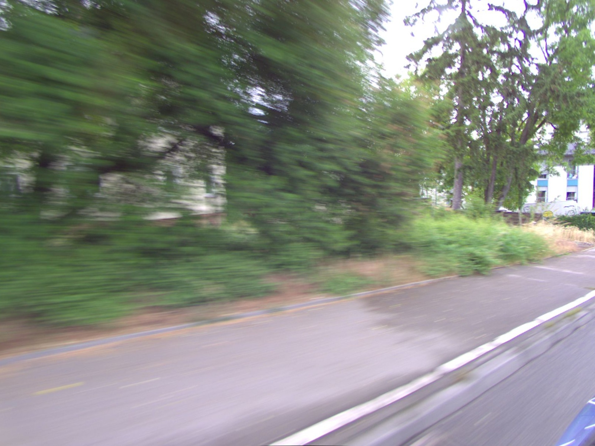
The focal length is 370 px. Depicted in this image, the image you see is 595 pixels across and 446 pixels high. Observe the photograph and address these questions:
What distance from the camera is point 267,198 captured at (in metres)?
5.29

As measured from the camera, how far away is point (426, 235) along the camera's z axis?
9015 mm

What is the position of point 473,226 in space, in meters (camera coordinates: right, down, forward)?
(4.87, 0.08, 10.15)

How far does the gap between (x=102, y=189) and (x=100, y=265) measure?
0.95 meters

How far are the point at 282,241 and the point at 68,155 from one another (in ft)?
11.5

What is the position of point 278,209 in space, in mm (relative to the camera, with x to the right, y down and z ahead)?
(-300, -214, 5800)

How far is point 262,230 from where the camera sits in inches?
230

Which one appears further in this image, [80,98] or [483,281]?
[483,281]

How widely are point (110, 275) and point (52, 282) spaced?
0.65 m

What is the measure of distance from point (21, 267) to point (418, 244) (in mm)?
7499

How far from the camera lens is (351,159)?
648cm

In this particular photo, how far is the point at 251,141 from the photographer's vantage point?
5.30 m

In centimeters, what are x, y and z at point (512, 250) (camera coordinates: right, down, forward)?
(585, 73, 993)

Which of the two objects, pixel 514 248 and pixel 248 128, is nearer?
pixel 248 128

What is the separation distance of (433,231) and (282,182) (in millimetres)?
4664

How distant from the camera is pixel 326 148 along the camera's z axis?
6.12 metres

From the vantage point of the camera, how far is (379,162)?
6936 millimetres

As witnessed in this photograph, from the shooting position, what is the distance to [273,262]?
235 inches

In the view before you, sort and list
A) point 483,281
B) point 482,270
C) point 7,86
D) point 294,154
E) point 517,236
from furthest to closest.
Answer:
point 517,236
point 482,270
point 483,281
point 294,154
point 7,86

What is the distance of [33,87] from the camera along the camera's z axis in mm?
3084

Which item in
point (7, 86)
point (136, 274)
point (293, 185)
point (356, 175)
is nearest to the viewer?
point (7, 86)

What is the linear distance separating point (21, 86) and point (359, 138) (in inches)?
213

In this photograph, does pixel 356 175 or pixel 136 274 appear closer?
pixel 136 274
